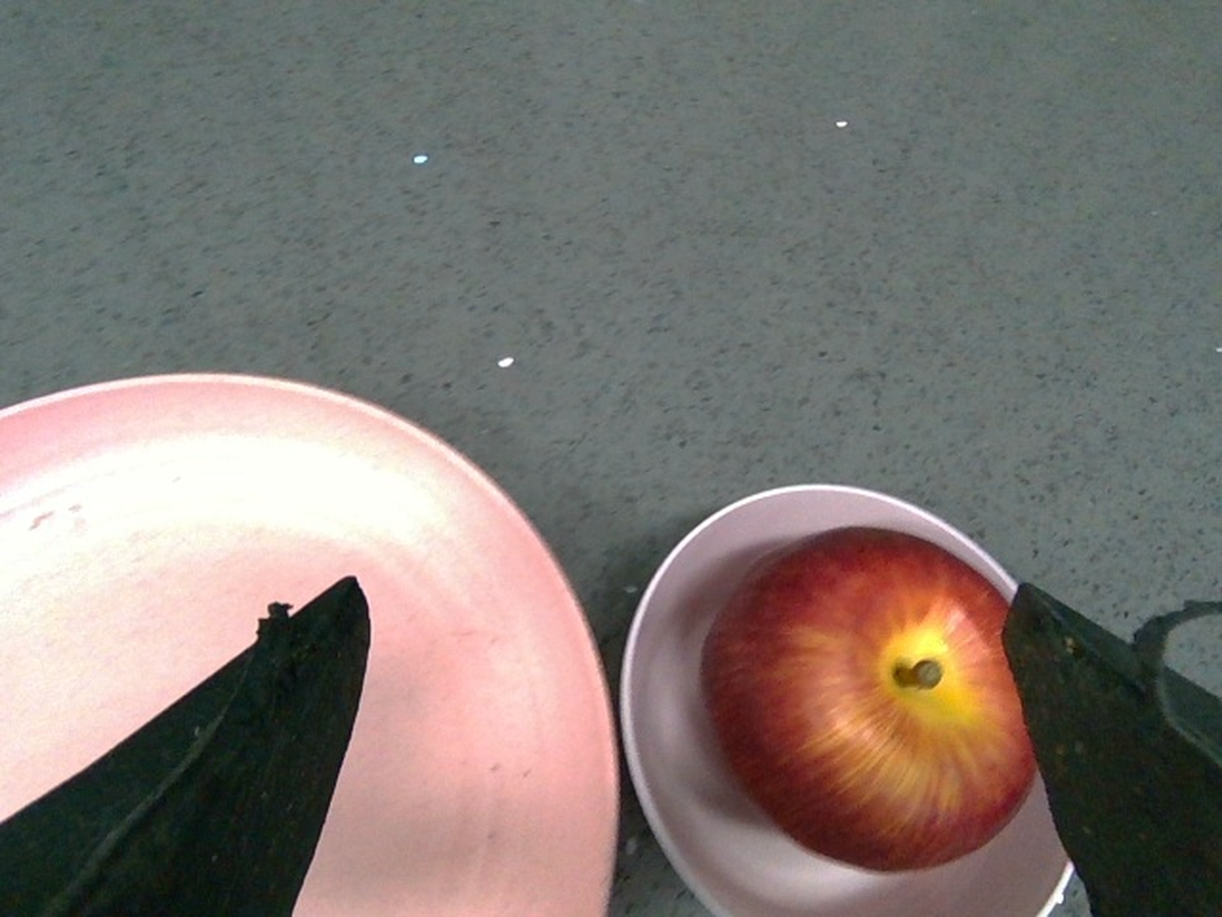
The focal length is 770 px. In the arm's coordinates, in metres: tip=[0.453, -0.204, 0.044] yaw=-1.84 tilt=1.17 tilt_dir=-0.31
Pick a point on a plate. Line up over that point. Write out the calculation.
Plate: pixel (172, 505)
Going straight down, the gripper lands at: (596, 804)
Error right in the image ~ -0.125 m
Error up in the image ~ 0.077 m
Image right, in the arm's axes = (cos(yaw), sin(yaw)) = (cos(-1.84), sin(-1.84)) = (-0.266, -0.964)
Image up, in the arm's axes = (-sin(yaw), cos(yaw)) = (0.964, -0.266)
Move = error right * image right + error up * image up = -0.125 * (-0.266, -0.964) + 0.077 * (0.964, -0.266) = (0.107, 0.100) m
Target = tip + move = (0.453, -0.204) + (0.107, 0.100) = (0.560, -0.104) m
Length of the move = sqrt(0.107**2 + 0.100**2) = 0.146 m
Lined up before moving (within 0.02 m)? 0.146 >= 0.02, so no
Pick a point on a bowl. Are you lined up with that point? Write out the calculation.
Bowl: pixel (739, 864)
Going straight down, the gripper lands at: (596, 804)
Error right in the image ~ 0.036 m
Error up in the image ~ -0.012 m
Image right, in the arm's axes = (cos(yaw), sin(yaw)) = (cos(-1.84), sin(-1.84)) = (-0.266, -0.964)
Image up, in the arm's axes = (-sin(yaw), cos(yaw)) = (0.964, -0.266)
Move = error right * image right + error up * image up = 0.036 * (-0.266, -0.964) + (-0.012) * (0.964, -0.266) = (-0.021, -0.032) m
Target = tip + move = (0.453, -0.204) + (-0.021, -0.032) = (0.432, -0.236) m
Length of the move = sqrt((-0.021)**2 + (-0.032)**2) = 0.038 m
Lined up (within 0.02 m)? 0.038 >= 0.02, so no
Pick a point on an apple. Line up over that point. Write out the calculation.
Apple: pixel (860, 688)
Going straight down, the gripper lands at: (596, 804)
Error right in the image ~ 0.052 m
Error up in the image ~ 0.014 m
Image right, in the arm's axes = (cos(yaw), sin(yaw)) = (cos(-1.84), sin(-1.84)) = (-0.266, -0.964)
Image up, in the arm's axes = (-sin(yaw), cos(yaw)) = (0.964, -0.266)
Move = error right * image right + error up * image up = 0.052 * (-0.266, -0.964) + 0.014 * (0.964, -0.266) = (0.000, -0.054) m
Target = tip + move = (0.453, -0.204) + (0.000, -0.054) = (0.453, -0.258) m
Length of the move = sqrt(0.000**2 + (-0.054)**2) = 0.054 m
Lined up before moving (within 0.02 m)? 0.054 >= 0.02, so no
